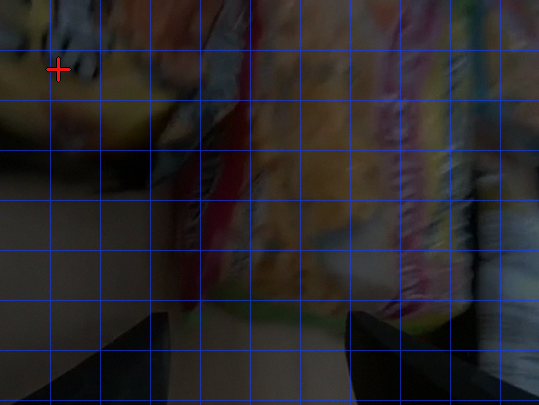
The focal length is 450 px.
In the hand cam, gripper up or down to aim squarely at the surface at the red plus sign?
up

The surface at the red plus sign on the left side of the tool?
yep

